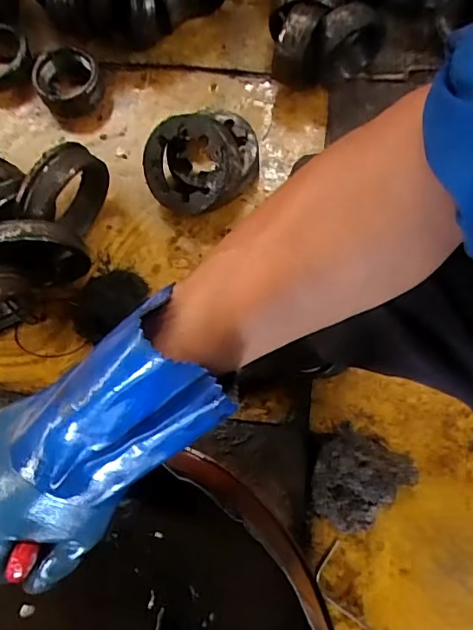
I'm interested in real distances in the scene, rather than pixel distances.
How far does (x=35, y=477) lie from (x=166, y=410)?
7.9cm

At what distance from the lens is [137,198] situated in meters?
0.966

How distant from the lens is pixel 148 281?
89.6cm

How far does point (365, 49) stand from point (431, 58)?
0.171m

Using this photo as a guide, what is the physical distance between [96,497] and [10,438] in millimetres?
60

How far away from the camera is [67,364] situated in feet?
2.850

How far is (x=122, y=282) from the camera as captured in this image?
86.0 cm

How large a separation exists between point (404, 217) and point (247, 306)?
96 mm

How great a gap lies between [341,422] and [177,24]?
84.7cm

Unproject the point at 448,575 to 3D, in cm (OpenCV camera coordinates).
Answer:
(32.6, 40.0, 77.0)

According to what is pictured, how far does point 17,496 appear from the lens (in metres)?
0.272

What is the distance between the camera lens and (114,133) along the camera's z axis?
38.09 inches

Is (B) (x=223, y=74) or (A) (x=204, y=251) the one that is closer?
(A) (x=204, y=251)

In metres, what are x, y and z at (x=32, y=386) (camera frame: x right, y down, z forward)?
(-0.348, 0.121, 0.861)

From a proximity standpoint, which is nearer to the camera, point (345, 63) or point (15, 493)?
point (15, 493)

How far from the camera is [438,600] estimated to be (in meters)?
0.765

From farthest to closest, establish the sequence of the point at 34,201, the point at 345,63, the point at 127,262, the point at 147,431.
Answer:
the point at 345,63
the point at 127,262
the point at 34,201
the point at 147,431

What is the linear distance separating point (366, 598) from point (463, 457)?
26.8 centimetres

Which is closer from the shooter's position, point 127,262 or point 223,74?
point 127,262

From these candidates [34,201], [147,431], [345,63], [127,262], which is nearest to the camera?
[147,431]

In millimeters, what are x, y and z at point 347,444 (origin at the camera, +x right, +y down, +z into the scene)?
(171, 198, 771)

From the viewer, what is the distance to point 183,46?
1.021 m

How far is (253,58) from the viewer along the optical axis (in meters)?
1.051
